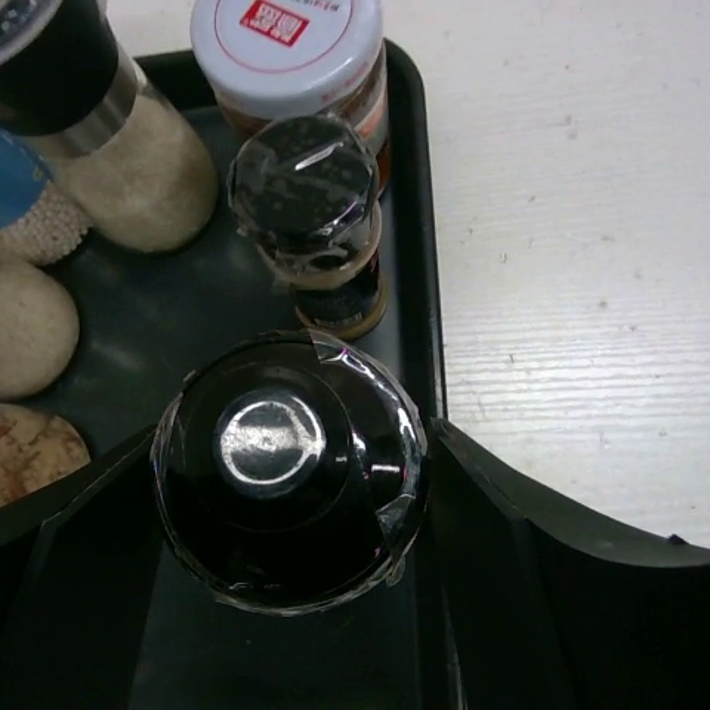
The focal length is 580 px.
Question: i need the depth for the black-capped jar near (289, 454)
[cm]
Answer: I'd say 10.3 cm.

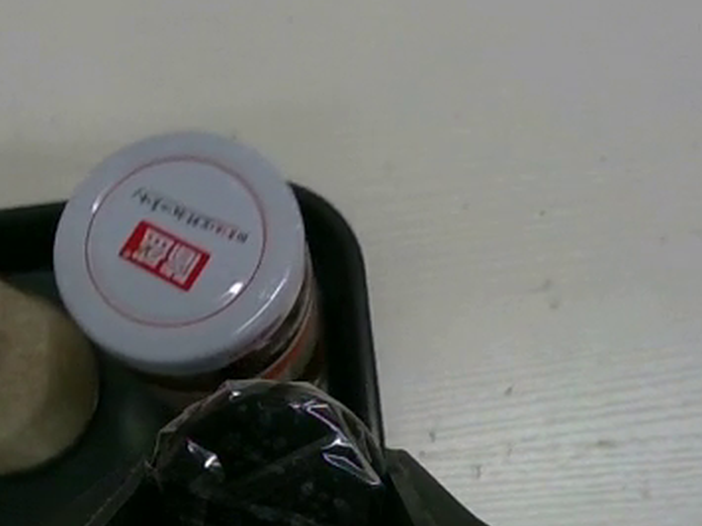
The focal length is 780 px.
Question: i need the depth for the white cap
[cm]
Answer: I'd say 18.8 cm.

